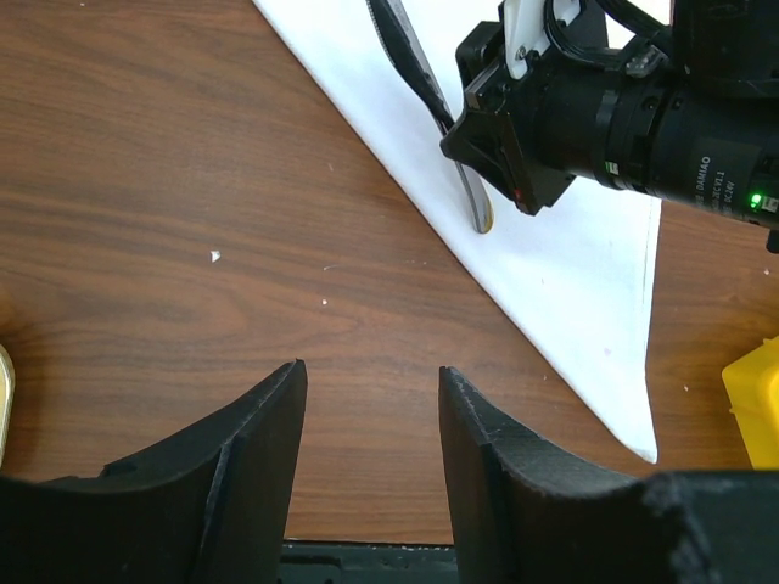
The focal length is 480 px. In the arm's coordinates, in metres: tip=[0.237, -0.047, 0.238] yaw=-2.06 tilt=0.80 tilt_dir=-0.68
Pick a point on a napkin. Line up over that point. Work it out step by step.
Napkin: at (566, 270)
Spot straight below the gripper: (326, 310)
Offset right in the image ≈ 0.206 m
Offset up in the image ≈ 0.033 m
Image right, in the arm's axes = (cos(yaw), sin(yaw)) = (cos(-2.06), sin(-2.06)) = (-0.470, -0.883)
Image up, in the arm's axes = (-sin(yaw), cos(yaw)) = (0.883, -0.470)
Move = offset right × image right + offset up × image up = 0.206 × (-0.470, -0.883) + 0.033 × (0.883, -0.470) = (-0.068, -0.197) m
Target = tip + move = (0.237, -0.047) + (-0.068, -0.197) = (0.169, -0.244) m
Distance to move = √((-0.068)² + (-0.197)²) = 0.208 m
Already lined up (within 0.02 m)? 0.208 ≥ 0.02, so no
